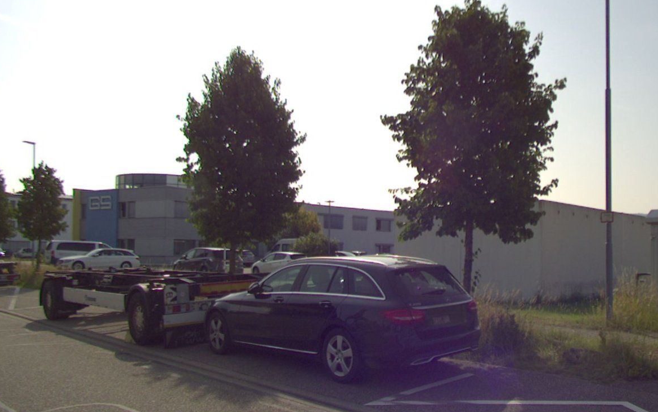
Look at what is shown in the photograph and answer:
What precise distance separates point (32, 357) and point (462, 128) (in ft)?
23.7

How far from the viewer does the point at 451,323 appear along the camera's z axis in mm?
6308

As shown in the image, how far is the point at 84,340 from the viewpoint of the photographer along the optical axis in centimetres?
1087

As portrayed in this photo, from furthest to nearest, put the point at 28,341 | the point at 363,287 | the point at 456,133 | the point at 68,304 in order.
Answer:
the point at 68,304 > the point at 28,341 > the point at 456,133 > the point at 363,287

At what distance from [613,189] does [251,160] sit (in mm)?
7794

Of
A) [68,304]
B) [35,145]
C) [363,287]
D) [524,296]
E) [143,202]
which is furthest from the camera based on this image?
[143,202]

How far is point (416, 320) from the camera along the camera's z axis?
610cm

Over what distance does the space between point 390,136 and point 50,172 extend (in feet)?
72.6

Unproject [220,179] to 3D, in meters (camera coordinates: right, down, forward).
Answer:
(-2.37, -0.56, 12.97)

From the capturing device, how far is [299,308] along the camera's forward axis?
712cm

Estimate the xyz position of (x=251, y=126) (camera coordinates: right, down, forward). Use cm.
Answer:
(-171, -173, 1314)

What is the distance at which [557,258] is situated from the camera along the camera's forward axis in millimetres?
16222

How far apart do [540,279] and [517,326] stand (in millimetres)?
8613

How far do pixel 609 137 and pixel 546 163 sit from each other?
2.68m

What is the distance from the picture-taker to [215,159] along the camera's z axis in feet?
42.0

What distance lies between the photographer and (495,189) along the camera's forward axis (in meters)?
7.94

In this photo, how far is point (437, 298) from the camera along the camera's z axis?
20.8ft

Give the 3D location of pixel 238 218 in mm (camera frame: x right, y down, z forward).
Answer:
(-2026, 304, 13213)

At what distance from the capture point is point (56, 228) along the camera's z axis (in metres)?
26.6

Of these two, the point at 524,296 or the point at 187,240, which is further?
the point at 187,240

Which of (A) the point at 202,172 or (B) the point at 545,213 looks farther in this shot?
(A) the point at 202,172

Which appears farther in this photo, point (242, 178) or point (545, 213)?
point (242, 178)

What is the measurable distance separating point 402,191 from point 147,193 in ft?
153
